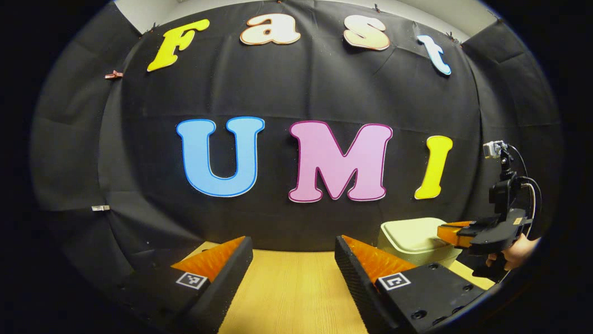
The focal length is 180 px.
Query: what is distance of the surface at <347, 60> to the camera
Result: 50.8cm
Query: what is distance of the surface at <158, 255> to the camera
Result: 58.1cm
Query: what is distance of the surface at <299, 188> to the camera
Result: 58.2cm
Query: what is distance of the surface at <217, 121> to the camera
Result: 53.4cm
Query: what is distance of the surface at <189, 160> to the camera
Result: 55.0cm
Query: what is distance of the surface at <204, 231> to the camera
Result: 66.9cm
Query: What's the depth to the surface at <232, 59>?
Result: 50.4cm
